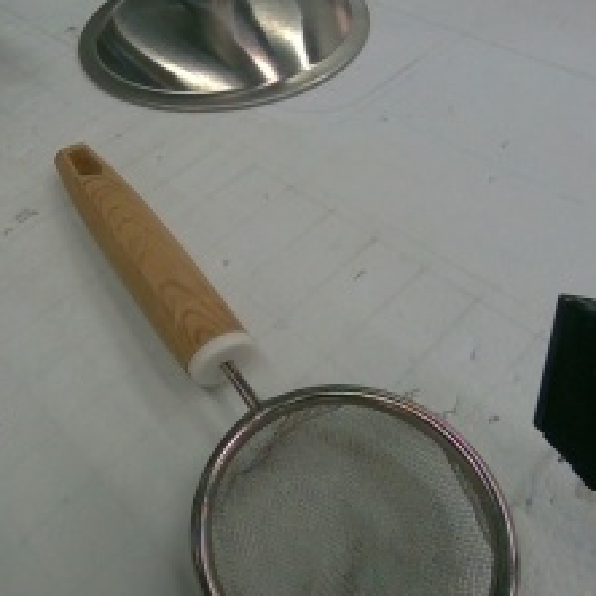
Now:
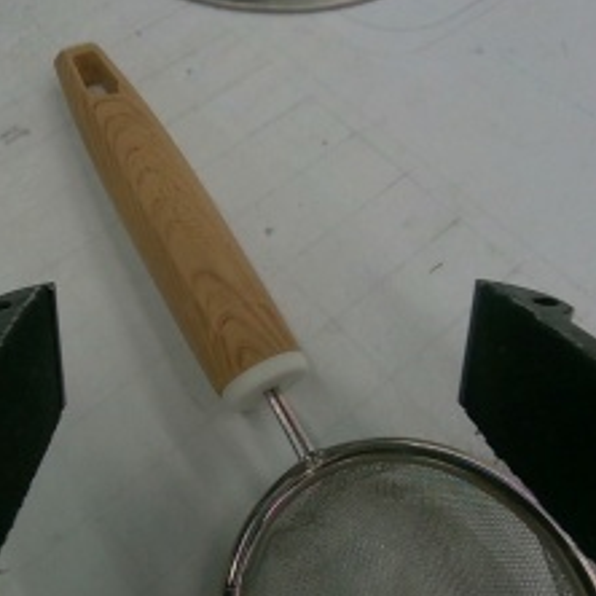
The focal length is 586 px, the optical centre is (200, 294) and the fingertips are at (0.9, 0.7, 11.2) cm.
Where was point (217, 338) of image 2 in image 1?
[181, 328]
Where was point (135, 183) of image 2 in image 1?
[116, 231]
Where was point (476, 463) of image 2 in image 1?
[391, 400]
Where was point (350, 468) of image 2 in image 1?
[290, 413]
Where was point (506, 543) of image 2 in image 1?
[422, 463]
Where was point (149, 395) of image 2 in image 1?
[135, 389]
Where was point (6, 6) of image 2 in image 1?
[17, 128]
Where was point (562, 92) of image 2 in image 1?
[451, 141]
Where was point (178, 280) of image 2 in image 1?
[151, 293]
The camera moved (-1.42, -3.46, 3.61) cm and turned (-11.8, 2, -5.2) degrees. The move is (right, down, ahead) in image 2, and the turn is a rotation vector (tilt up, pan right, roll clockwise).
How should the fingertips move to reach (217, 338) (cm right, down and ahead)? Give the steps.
In image 1: (181, 328)
Lens distortion: small
With the camera's turn undone = (181, 328) rotated by (11.8, -2, 5.2) degrees = (163, 204)
Shift in y = 204 - 338 = -134 px
Pixels from centre = 204 - 294 = -90 px
Depth = (focal length * move down - pixels from centre * move ahead) / shift = (586 * (-3.46) - (-90) * 3.61) / (-134) = (-2027.56 - (-324.9)) / (-134) = -1702.66 / (-134) = 12.7 cm
Right of the camera = (x - centre x) * depth / focal length = (217 - 200) * 12.7 / 586 = 0.4 cm
Down from the camera = (y - centre y) * depth / focal length = (338 - 294) * 12.7 / 586 = 1.0 cm
From the fingertips = (right, down, depth) - fingertips = (0.4, 1.0, 12.7) - (0.9, 0.7, 11.2) = (-0.5, 0.3, 1.5) cm
Is that point where the fingertips would close? maybe
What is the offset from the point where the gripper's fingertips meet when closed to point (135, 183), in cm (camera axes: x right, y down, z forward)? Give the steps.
In image 1: (116, 231)
Lens distortion: small
With the camera's turn undone = (116, 231) rotated by (11.8, -2, 5.2) degrees = (103, 95)
Shift in y = 95 - 183 = -88 px
Pixels from centre = 95 - 294 = -199 px
Depth = (focal length * move down - pixels from centre * move ahead) / shift = (586 * (-3.46) - (-199) * 3.61) / (-88) = (-2027.56 - (-718.39)) / (-88) = -1309.17 / (-88) = 14.9 cm
Right of the camera = (x - centre x) * depth / focal length = (135 - 200) * 14.9 / 586 = -1.7 cm
Down from the camera = (y - centre y) * depth / focal length = (183 - 294) * 14.9 / 586 = -2.8 cm
From the fingertips = (right, down, depth) - fingertips = (-1.7, -2.8, 14.9) - (0.9, 0.7, 11.2) = (-2.6, -3.5, 3.7) cm
Is that point where the fingertips would close? no
